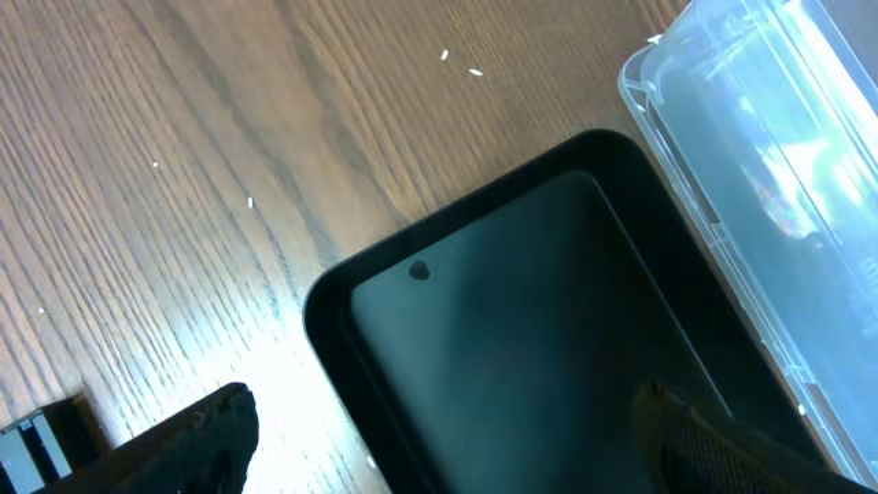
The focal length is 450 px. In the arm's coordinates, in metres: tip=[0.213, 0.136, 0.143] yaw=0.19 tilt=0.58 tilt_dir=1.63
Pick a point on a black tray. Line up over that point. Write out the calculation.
Black tray: pixel (521, 345)
Going straight down, the gripper lands at: (416, 340)
Error right in the picture ≈ 0.060 m
Error up in the picture ≈ -0.002 m
Picture right, in the arm's axes = (cos(yaw), sin(yaw)) = (cos(0.19), sin(0.19)) = (0.982, 0.189)
Picture up, in the arm's axes = (-sin(yaw), cos(yaw)) = (-0.189, 0.982)
Move = error right · picture right + error up · picture up = 0.060 · (0.982, 0.189) + (-0.002) · (-0.189, 0.982) = (0.059, 0.009) m
Target = tip + move = (0.213, 0.136) + (0.059, 0.009) = (0.272, 0.145) m
Length of the move = √(0.059² + 0.009²) = 0.060 m
Lined up before moving (within 0.02 m)? 0.060 ≥ 0.02, so no
